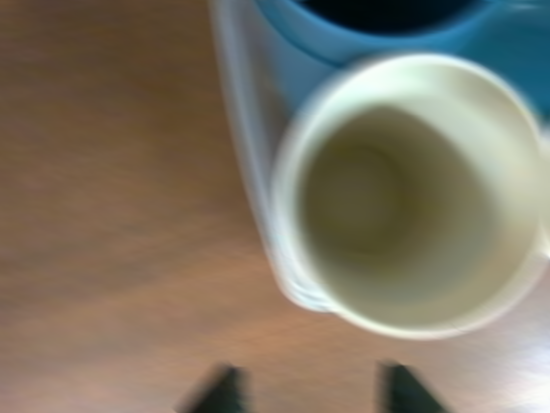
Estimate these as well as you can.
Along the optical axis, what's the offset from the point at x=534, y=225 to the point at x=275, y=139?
My estimate is 125 millimeters.
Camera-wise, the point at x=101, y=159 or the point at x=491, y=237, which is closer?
The point at x=491, y=237.
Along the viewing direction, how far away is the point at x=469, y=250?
Depth: 194 millimeters.
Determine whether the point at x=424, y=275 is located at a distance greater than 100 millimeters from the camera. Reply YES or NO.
YES.
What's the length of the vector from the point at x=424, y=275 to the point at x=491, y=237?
I get 40 millimeters.
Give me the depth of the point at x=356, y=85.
The camera is 162 millimeters from the point at x=356, y=85.
